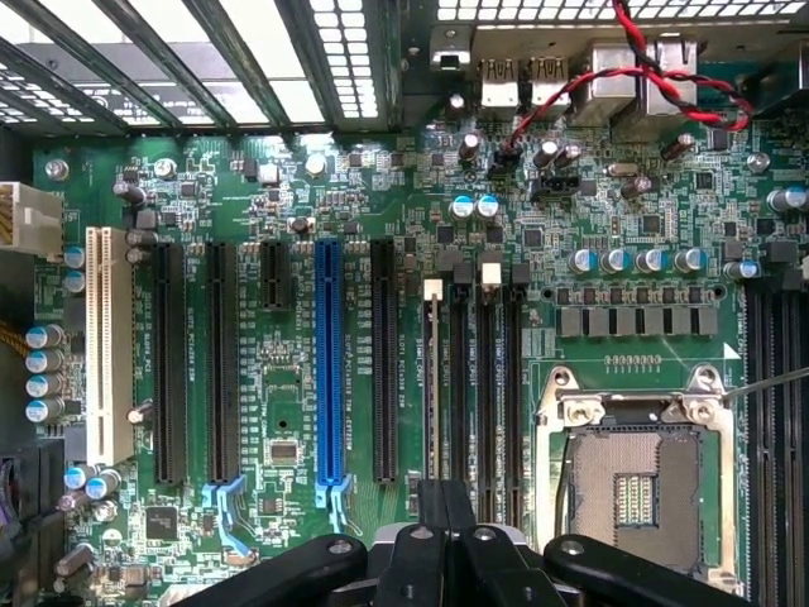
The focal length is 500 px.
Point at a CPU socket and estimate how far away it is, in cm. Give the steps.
Position in the image: (638, 479)
Edges: (534, 479), (734, 477)
Apparent size = √((734 - 534)² + (479 - 477)²) = 200 px
Physical size ≈ 7.8 cm
Distance from the camera = focal length × physical size / apparent size = 500 × 7.8 / 200 = 19.5 cm
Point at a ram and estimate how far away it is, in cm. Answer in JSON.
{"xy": [434, 380], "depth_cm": 18.6}
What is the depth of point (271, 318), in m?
0.192
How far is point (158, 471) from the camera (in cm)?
18.3
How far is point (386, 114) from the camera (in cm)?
17.6
